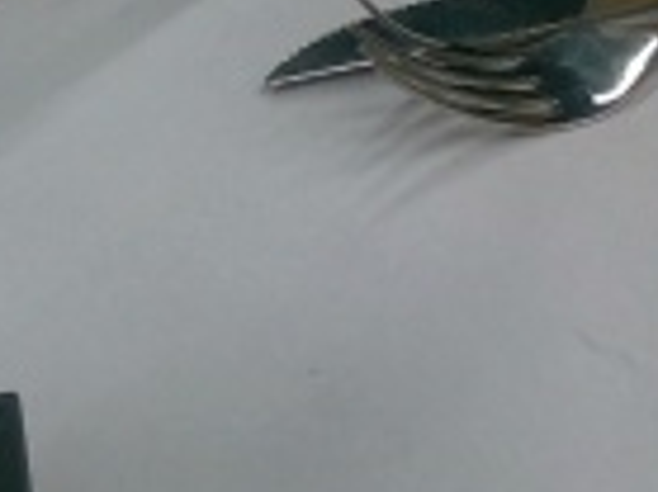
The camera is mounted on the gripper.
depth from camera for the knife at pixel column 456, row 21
The camera is 20.0 cm from the knife at pixel column 456, row 21.
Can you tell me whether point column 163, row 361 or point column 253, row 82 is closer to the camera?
Should be point column 163, row 361.
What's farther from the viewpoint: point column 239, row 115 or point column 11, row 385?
It's point column 239, row 115.
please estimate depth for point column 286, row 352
It's about 15.2 cm away.
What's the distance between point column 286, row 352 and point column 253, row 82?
About 6.1 cm, straight-line.
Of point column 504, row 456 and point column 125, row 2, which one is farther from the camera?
My answer is point column 125, row 2.
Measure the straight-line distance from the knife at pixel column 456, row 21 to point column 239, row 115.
Just about 4.7 cm.
